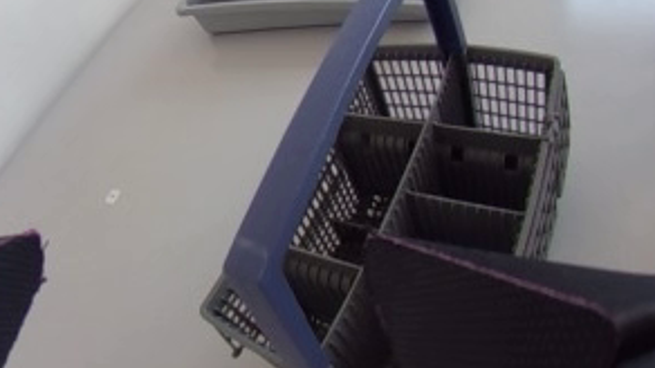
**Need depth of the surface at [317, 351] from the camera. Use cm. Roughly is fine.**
about 21 centimetres

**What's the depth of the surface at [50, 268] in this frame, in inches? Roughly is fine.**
about 19 inches

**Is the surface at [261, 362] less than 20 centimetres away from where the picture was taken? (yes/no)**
no

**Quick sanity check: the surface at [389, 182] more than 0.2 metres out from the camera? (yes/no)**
yes

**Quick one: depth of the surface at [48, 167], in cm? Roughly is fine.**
about 61 centimetres

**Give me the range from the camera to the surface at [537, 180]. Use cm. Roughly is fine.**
about 26 centimetres

